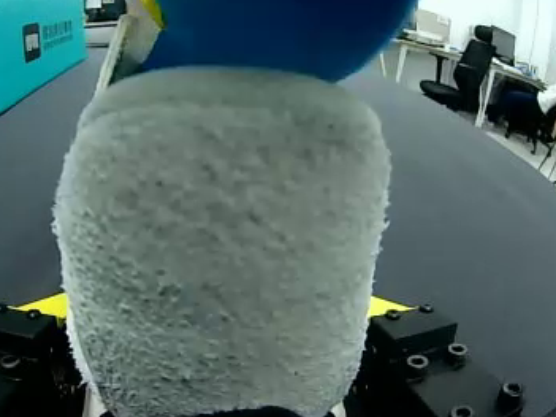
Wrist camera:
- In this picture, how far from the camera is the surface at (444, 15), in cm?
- 313.5 cm
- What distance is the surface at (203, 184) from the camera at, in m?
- 0.048 m
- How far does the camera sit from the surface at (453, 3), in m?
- 3.073 m
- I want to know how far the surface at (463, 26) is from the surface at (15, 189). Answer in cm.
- 453.4 cm
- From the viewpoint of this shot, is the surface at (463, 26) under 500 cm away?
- Yes
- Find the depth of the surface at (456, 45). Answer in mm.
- 3376 mm
